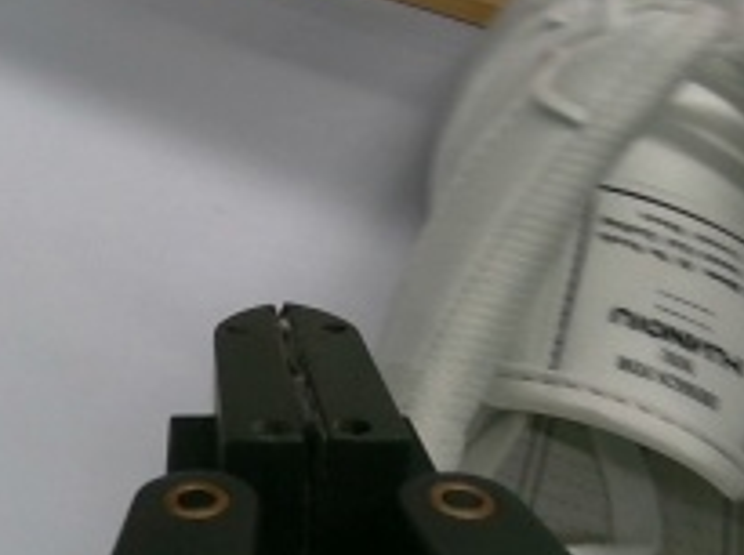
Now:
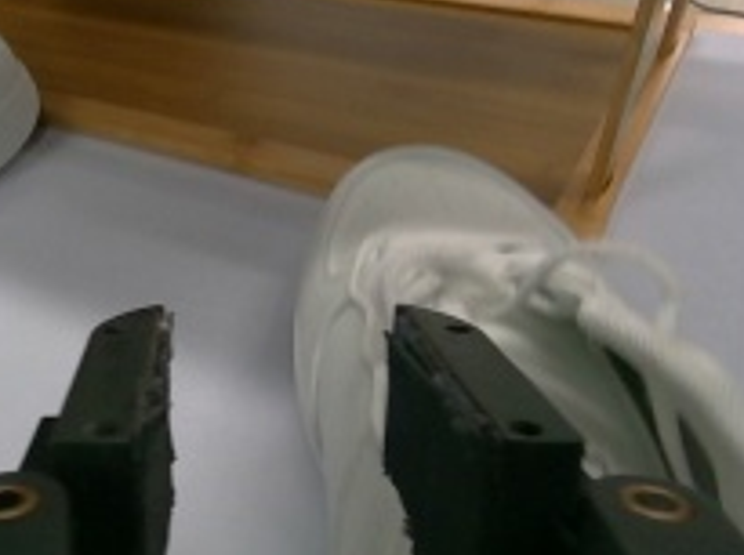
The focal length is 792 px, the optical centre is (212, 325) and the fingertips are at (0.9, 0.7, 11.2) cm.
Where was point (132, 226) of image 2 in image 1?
[172, 21]
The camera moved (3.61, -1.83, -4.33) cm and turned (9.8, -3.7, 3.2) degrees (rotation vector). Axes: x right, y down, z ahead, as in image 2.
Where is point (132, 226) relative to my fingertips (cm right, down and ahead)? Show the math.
In image 1: (172, 21)
Lens distortion: small
Without the rotation = (172, 21) rotated by (-9.8, 3.7, -3.2) degrees = (212, 170)
Parallax in x = 212 - 132 = 80 px
Pixels from centre = 212 - 212 = 0 px
Depth = (focal length * move right - pixels from centre * move ahead) / parallax = (792 * 3.61 - 0 * (-4.33)) / 80 = (2859.12 - 0) / 80 = 2859.12 / 80 = 35.7 cm
Right of the camera = (x - centre x) * depth / focal length = (132 - 212) * 35.7 / 792 = -3.6 cm
Down from the camera = (y - centre y) * depth / focal length = (226 - 325) * 35.7 / 792 = -4.5 cm
From the fingertips = (right, down, depth) - fingertips = (-3.6, -4.5, 35.7) - (0.9, 0.7, 11.2) = (-4.5, -5.2, 24.5) cm
Between the fingers? no
